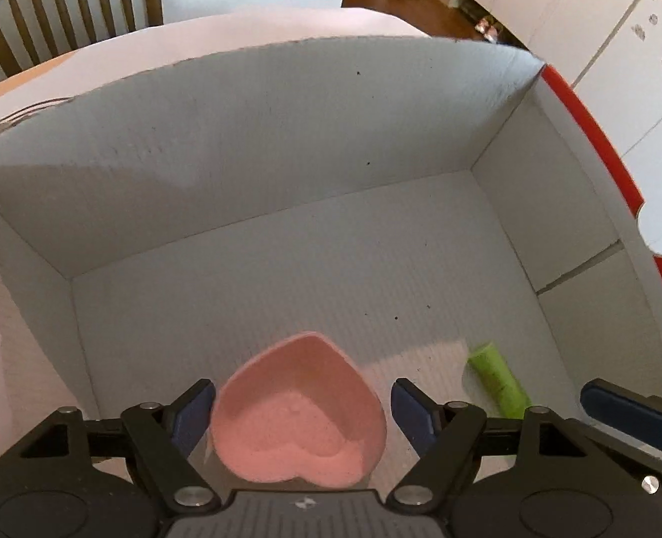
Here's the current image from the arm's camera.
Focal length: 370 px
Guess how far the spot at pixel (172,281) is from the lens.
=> ~16.9 centimetres
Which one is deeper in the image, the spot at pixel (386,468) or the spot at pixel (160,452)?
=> the spot at pixel (386,468)
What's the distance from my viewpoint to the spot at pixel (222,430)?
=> ~11.7 centimetres
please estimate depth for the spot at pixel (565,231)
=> ~17.2 centimetres
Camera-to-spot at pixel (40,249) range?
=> ~13.6 centimetres
